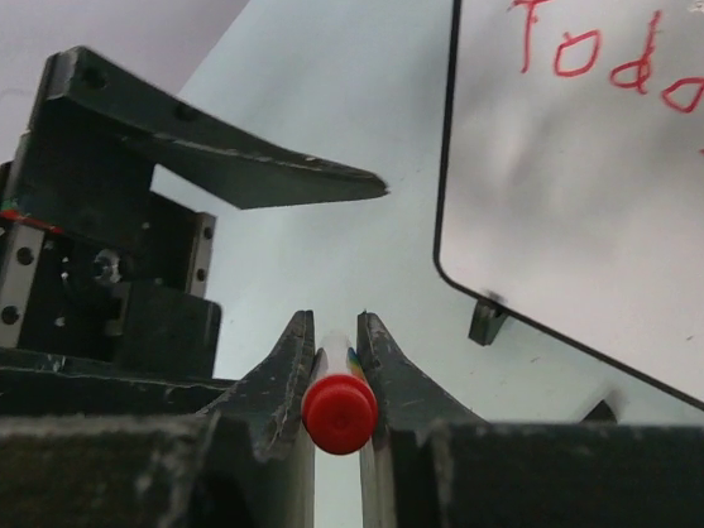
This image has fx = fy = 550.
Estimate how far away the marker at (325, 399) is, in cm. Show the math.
Physical size ≈ 1.0 cm
Endpoints: (303, 410), (365, 382)
Size in pixels = √((365 - 303)² + (410 - 382)²) = 68 px
Depth = focal length · physical size / size in pixels = 550 · 1.0 / 68 = 8.1 cm
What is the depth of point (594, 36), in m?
0.243
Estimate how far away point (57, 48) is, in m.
0.608
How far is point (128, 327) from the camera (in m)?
0.200
